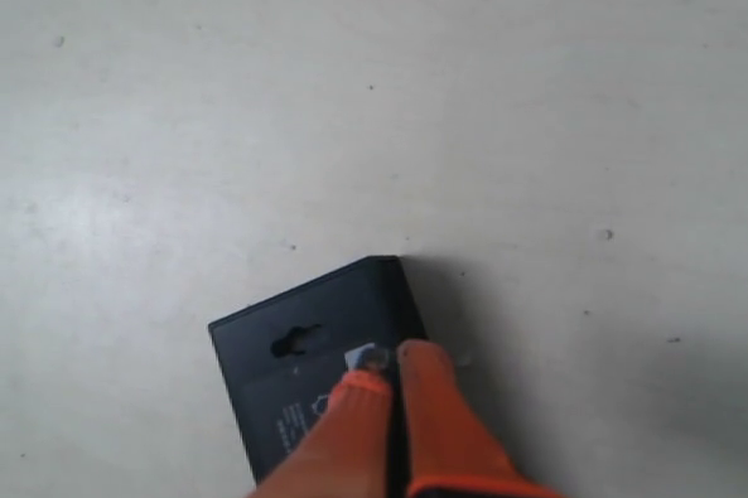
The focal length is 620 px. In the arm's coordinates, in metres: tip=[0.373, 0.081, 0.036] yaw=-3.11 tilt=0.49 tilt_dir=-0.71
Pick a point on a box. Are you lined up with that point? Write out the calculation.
Box: pixel (304, 353)
Where the gripper would land: (469, 337)
Offset right in the picture ≈ -0.038 m
Offset up in the picture ≈ -0.003 m
Picture right, in the arm's axes = (cos(yaw), sin(yaw)) = (cos(-3.11), sin(-3.11)) = (-1.000, -0.032)
Picture up, in the arm's axes = (-sin(yaw), cos(yaw)) = (0.032, -1.000)
Move = offset right × picture right + offset up × picture up = -0.038 × (-1.000, -0.032) + (-0.003) × (0.032, -1.000) = (0.038, 0.004) m
New position = tip + move = (0.373, 0.081) + (0.038, 0.004) = (0.411, 0.085) m
Length of the move = √(0.038² + 0.004²) = 0.038 m
Lined up (within 0.02 m)? 0.038 ≥ 0.02, so no
